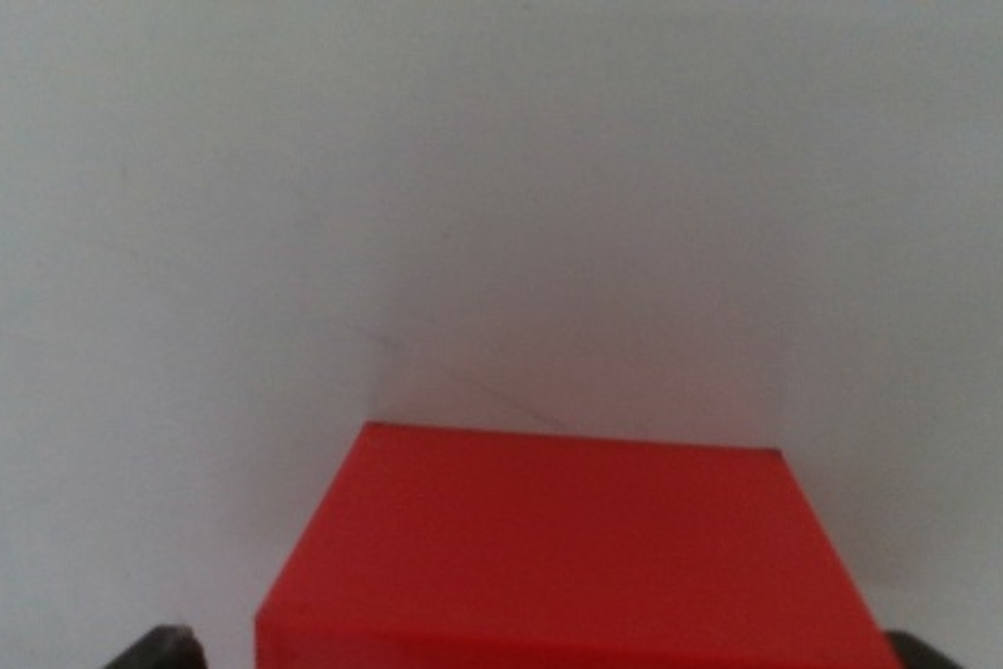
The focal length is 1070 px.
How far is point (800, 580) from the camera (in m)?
0.105
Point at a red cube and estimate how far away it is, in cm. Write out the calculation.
Pixel: (571, 639)
Edge pixels: (256, 637), (881, 637)
Size in the image = 881 - 256 = 625 px
True size ≈ 5.6 cm
Distance from the camera = focal length * true size / size in the image = 1070 * 5.6 / 625 = 9.6 cm
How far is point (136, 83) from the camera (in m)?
0.125
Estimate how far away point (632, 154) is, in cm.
12.2
